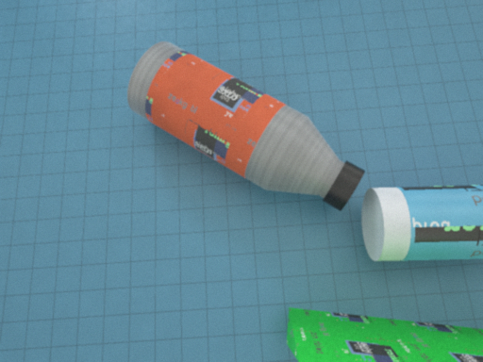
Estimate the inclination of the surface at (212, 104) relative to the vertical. 79°.
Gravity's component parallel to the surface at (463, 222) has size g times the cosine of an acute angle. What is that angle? 78°.
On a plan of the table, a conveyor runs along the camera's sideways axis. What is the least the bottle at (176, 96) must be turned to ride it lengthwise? 32°.
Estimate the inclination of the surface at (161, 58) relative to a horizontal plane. 10°.
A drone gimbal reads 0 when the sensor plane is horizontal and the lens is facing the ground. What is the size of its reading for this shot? 17°.
